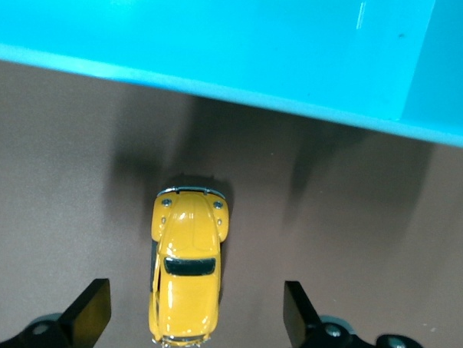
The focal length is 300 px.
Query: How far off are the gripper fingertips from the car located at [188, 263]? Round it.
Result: The car located at [188, 263] is 2 cm away.
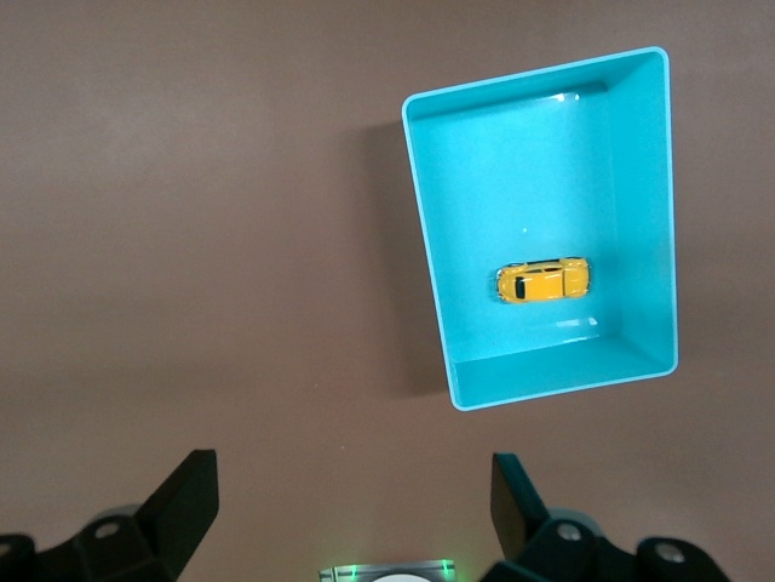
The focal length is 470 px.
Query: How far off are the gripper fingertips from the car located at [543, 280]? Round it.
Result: The car located at [543, 280] is 43 cm away.
